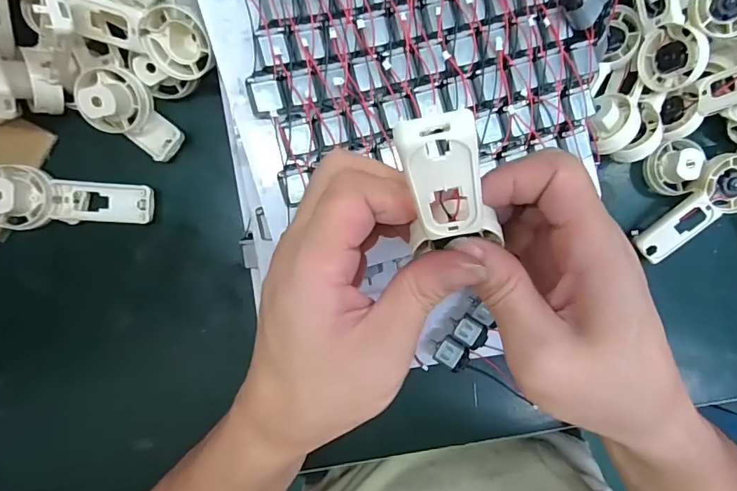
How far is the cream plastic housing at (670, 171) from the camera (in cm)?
32.1
